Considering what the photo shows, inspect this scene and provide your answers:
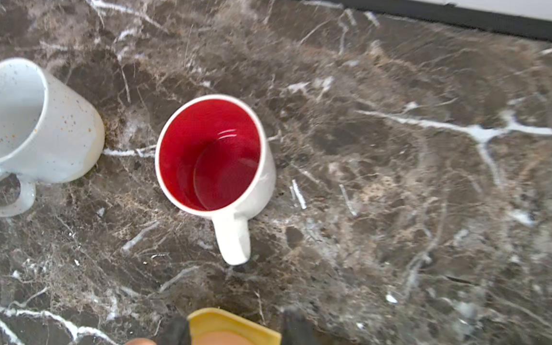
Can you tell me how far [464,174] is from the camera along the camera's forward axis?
0.955 feet

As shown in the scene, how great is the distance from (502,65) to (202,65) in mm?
283

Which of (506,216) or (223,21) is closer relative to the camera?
(506,216)

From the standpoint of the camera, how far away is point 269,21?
343 mm

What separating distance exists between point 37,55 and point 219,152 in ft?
0.944

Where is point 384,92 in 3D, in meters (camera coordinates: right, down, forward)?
(0.099, -0.071, 0.313)

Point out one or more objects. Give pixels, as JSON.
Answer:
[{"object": "speckled white mug", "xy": [26, 125]}]

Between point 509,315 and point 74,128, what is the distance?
0.374 meters

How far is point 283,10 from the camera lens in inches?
13.54

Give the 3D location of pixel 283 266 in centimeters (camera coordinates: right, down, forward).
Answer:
(0.4, 7.4, 28.8)

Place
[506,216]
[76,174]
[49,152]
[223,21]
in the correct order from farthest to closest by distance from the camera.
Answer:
1. [223,21]
2. [76,174]
3. [506,216]
4. [49,152]

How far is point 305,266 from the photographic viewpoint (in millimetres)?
286

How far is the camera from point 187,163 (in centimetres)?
26.9

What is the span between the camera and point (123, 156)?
32.5 cm

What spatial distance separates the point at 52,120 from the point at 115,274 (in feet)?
0.477

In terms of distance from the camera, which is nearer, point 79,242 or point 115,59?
point 79,242

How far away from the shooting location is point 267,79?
0.328 meters

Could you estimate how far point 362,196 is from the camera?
295mm
